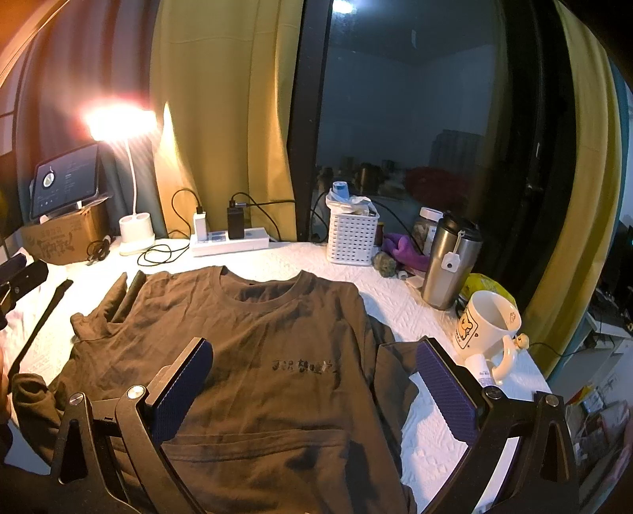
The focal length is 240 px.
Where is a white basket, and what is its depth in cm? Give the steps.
Pixel: (352, 234)
Opposite edges: (328, 235), (374, 240)
Span in pixels = sqrt((374 - 328)^2 + (240 - 235)^2) = 46 px
True span ≈ 9.7 cm
Distance = focal length * true span / span in pixels = 240 * 9.7 / 46 = 50.6 cm
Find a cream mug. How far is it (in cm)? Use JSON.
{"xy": [486, 329], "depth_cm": 26.9}
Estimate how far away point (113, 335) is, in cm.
27.7
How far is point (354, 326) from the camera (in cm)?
34.9
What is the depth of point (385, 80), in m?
0.460
